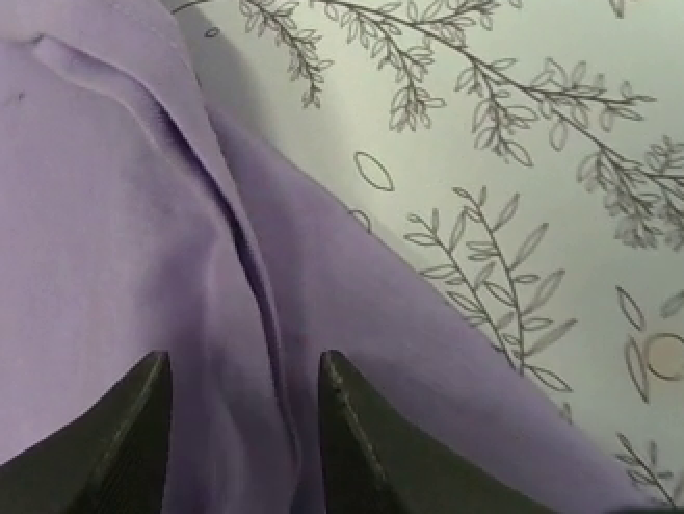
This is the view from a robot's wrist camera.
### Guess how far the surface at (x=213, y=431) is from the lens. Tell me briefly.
The estimated depth of the surface at (x=213, y=431) from the camera is 16.4 cm.

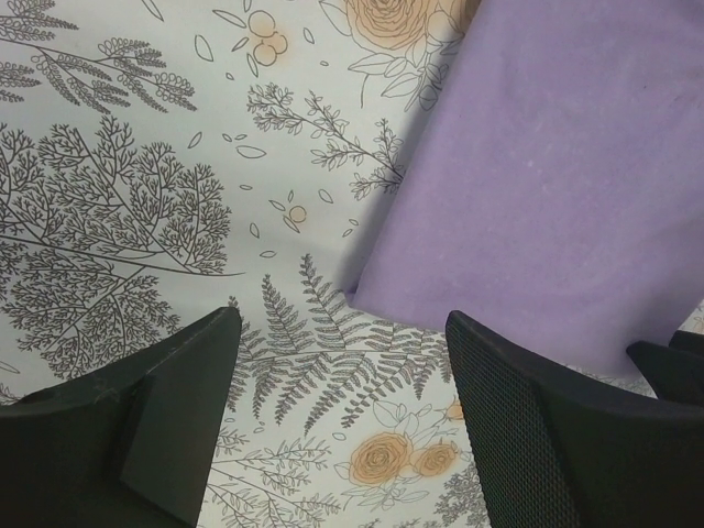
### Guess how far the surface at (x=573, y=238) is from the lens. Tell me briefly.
The estimated depth of the surface at (x=573, y=238) from the camera is 23.4 cm.

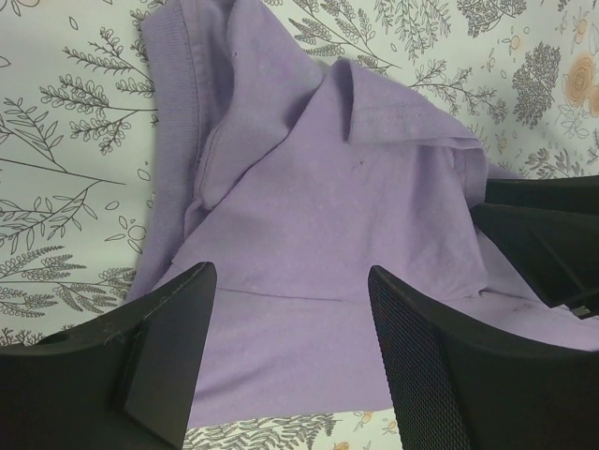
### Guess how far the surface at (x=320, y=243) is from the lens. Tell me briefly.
The estimated depth of the surface at (x=320, y=243) from the camera is 22.2 cm.

